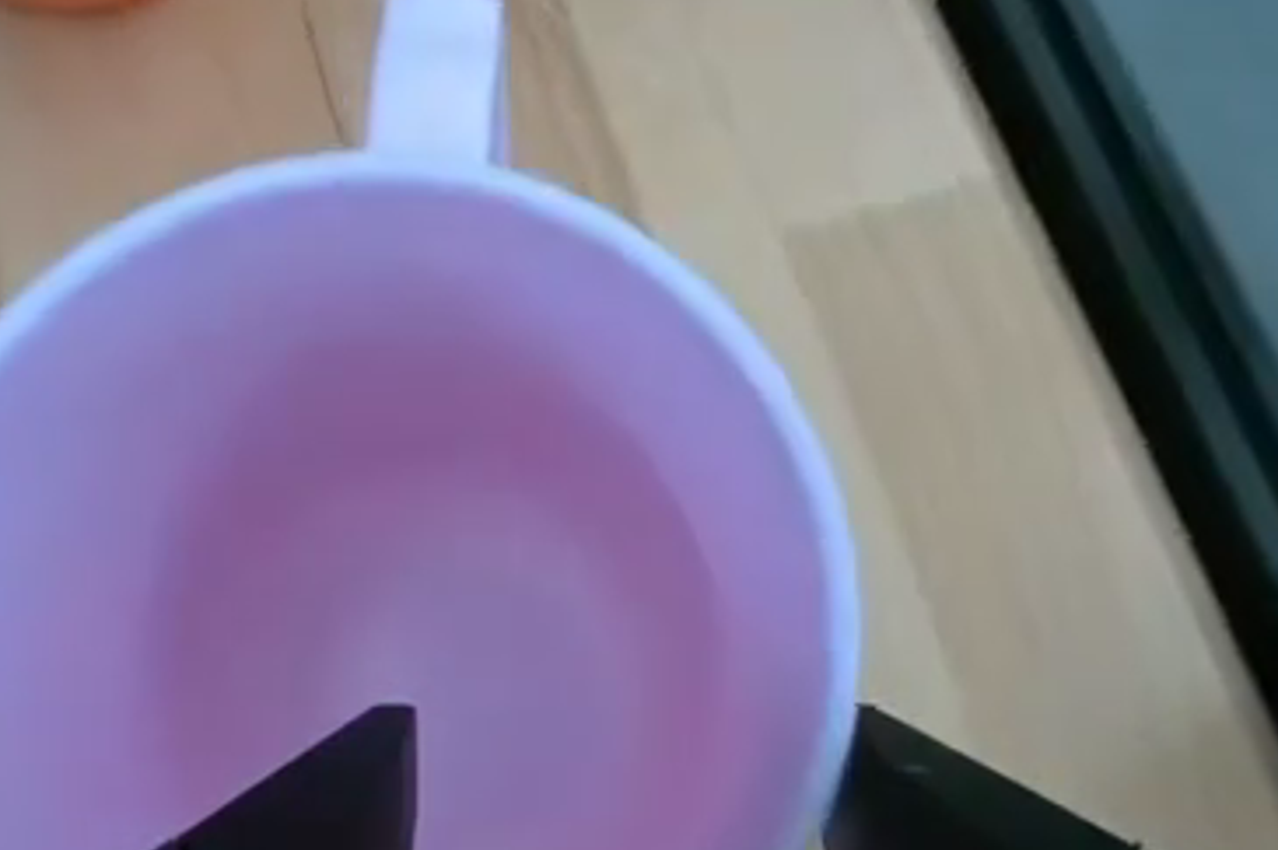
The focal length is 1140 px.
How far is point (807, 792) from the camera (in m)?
0.095
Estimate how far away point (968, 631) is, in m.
0.196
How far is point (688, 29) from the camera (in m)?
0.232
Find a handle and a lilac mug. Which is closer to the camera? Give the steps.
Handle: at (435, 47), depth ≈ 12.6 cm
Lilac mug: at (355, 589), depth ≈ 15.3 cm
Compare the depths: 12.6 < 15.3
Closer: handle
